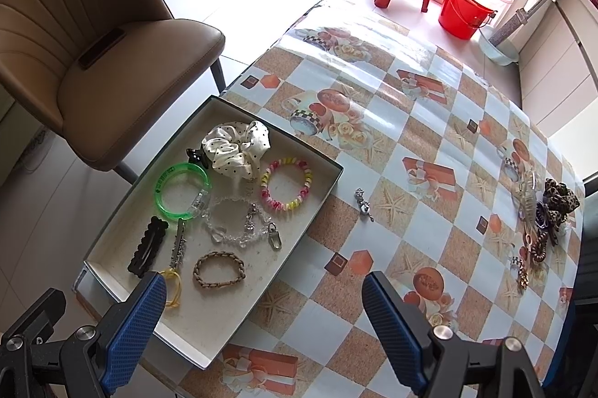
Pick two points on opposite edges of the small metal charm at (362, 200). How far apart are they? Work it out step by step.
Physical size ≈ 3.9 cm
Endpoints: (358, 188), (367, 216)
Apparent size = √((367 - 358)² + (216 - 188)²) = 29 px
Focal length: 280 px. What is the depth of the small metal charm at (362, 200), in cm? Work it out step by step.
Distance from the camera = focal length · physical size / apparent size = 280 · 3.9 / 29 = 37.7 cm
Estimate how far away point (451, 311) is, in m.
0.303
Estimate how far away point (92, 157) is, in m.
0.552
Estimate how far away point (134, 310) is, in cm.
8.9
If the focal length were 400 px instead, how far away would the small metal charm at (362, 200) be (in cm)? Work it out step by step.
Distance from the camera = focal length · physical size / apparent size = 400 · 3.9 / 29 = 53.8 cm
